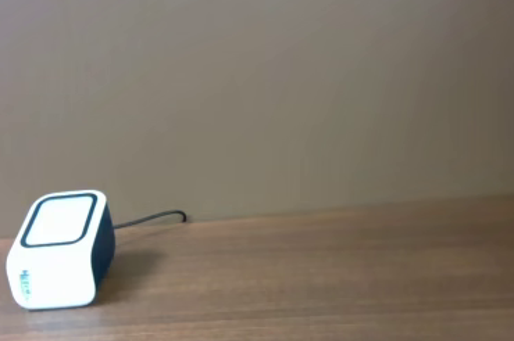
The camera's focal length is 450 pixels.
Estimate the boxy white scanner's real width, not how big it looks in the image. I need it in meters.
0.109m
